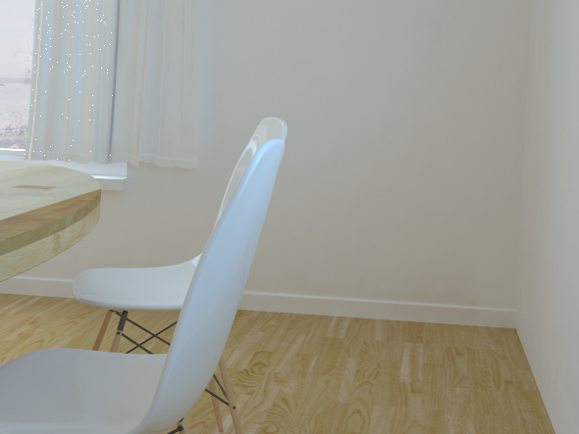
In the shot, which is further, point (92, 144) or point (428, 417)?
point (92, 144)

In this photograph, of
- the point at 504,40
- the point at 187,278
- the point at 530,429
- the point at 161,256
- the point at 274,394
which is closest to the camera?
the point at 187,278

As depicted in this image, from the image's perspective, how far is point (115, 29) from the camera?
366 centimetres

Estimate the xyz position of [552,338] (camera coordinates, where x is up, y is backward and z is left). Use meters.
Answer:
(-0.37, -2.70, -0.81)

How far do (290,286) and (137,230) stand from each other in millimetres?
718

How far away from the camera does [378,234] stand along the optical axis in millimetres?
3714

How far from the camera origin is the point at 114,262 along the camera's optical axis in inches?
154

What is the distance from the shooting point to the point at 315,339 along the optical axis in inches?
136

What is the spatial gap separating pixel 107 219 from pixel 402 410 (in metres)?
1.73

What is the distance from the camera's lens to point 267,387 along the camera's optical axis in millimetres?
2905

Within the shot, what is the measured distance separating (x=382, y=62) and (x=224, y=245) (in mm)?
2484

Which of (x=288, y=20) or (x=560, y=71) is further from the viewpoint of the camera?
(x=288, y=20)

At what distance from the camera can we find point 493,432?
8.49ft

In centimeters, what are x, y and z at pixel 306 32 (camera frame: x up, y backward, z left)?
(78, -363, -7)

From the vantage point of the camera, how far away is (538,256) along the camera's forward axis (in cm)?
305

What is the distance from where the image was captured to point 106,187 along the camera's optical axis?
3.82 meters

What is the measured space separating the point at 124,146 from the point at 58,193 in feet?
5.95

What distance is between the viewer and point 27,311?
3728 millimetres

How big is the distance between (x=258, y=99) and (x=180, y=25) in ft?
1.50

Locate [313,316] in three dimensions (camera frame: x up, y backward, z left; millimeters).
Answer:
(-421, -3764, -104)

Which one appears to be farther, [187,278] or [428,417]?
[428,417]

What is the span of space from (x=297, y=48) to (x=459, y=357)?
1420mm

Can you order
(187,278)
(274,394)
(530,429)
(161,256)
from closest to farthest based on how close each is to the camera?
(187,278)
(530,429)
(274,394)
(161,256)
